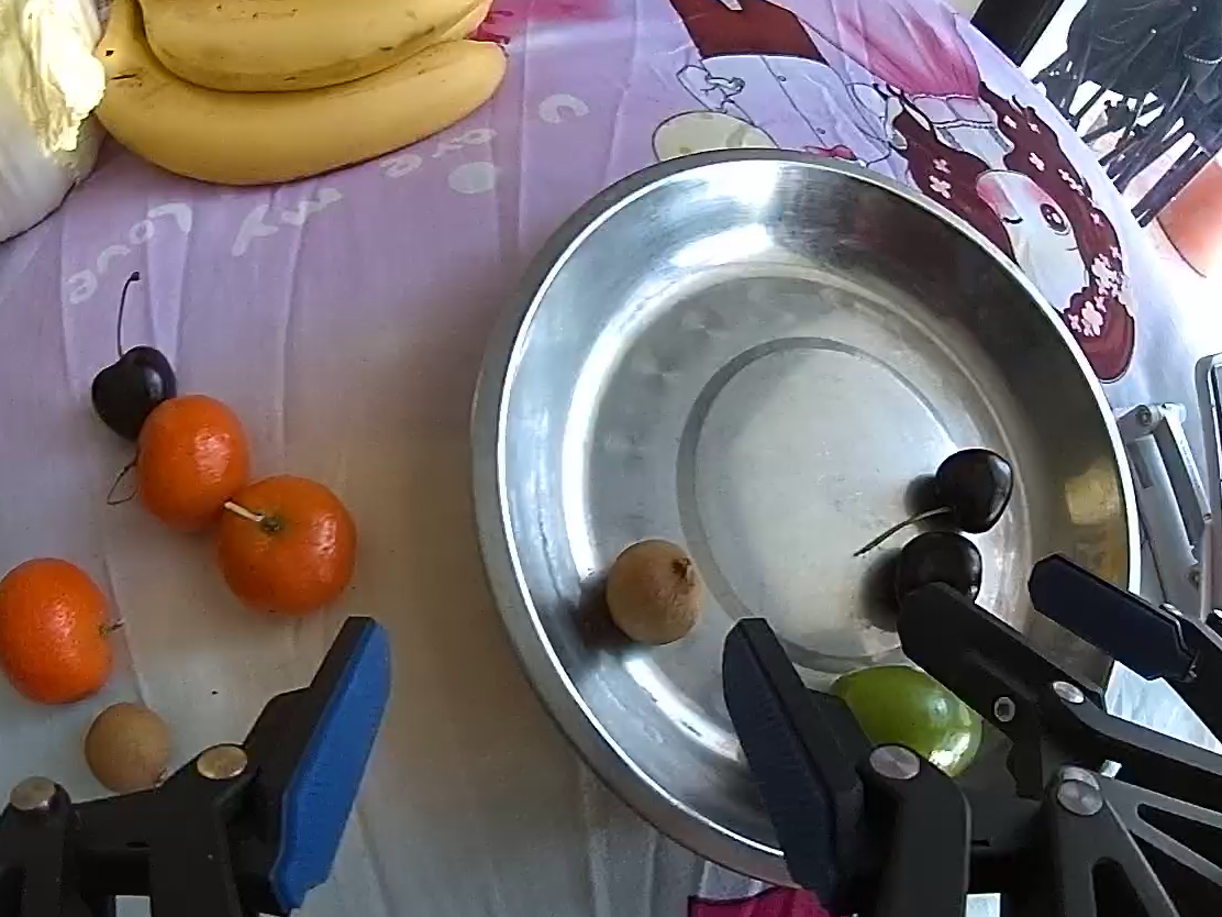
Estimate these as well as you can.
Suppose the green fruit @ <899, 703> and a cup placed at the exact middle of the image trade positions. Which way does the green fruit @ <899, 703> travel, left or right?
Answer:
left
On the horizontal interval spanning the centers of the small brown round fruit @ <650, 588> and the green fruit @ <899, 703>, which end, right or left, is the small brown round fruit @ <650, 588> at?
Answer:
left
